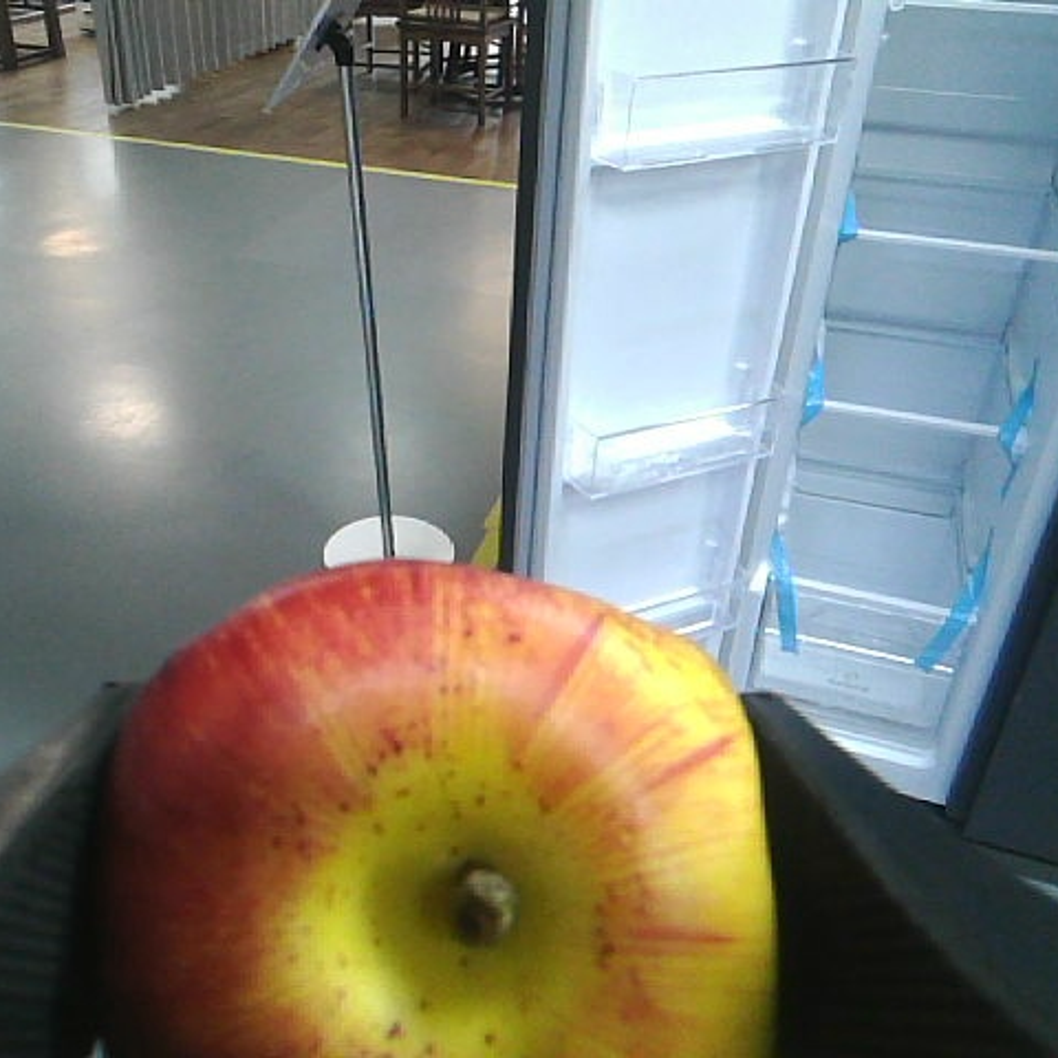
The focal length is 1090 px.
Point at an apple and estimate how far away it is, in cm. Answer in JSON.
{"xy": [437, 810], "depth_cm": 9.5}
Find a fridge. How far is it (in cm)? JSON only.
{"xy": [843, 364], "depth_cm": 188.1}
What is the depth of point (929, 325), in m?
1.808
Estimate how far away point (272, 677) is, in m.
0.097
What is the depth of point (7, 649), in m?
2.067
